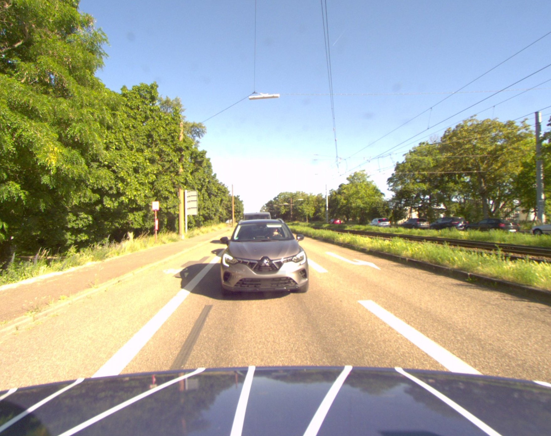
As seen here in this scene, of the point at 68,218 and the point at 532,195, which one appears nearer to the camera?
the point at 68,218

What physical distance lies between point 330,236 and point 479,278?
12.5 m

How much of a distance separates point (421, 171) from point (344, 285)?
48863 millimetres

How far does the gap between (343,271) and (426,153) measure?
4365 centimetres

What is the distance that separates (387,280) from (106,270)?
361 inches

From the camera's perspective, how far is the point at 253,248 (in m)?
6.11

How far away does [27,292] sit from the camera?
21.7 feet

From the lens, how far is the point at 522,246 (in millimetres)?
14689

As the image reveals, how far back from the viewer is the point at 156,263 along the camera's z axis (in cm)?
1109

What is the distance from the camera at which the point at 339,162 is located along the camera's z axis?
91.2 ft

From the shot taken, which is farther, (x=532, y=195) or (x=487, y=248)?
(x=532, y=195)

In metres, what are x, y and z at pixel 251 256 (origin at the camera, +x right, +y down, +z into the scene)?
(-0.49, 0.75, 5.47)

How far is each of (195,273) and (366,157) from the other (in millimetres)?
23033

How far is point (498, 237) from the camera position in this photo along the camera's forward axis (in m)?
16.5

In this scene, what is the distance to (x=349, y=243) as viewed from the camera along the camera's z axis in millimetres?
15655

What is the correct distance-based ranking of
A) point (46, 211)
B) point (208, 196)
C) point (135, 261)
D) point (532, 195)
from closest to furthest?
point (46, 211)
point (135, 261)
point (532, 195)
point (208, 196)

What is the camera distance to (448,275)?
7.61 meters

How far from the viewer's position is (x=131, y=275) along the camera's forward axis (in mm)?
8732

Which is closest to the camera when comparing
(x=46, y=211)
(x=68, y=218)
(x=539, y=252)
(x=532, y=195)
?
(x=46, y=211)

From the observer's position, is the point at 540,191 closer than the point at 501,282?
No

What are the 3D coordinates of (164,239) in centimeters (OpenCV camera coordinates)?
(-838, 163, 2068)

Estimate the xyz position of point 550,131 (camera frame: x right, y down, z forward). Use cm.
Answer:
(2564, -811, 2928)

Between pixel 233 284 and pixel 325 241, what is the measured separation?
15245 millimetres
